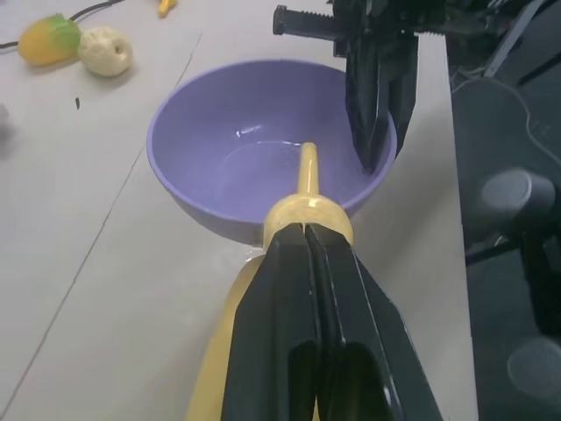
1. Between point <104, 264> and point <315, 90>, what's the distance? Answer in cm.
26.4 centimeters.
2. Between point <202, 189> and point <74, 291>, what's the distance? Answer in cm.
21.2 centimeters.
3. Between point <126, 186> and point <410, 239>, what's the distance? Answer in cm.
30.8 centimeters.
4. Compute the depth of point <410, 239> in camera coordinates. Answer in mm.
343 millimeters.
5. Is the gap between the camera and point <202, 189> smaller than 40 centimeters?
Yes.
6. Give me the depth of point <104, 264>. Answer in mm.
338 millimeters.
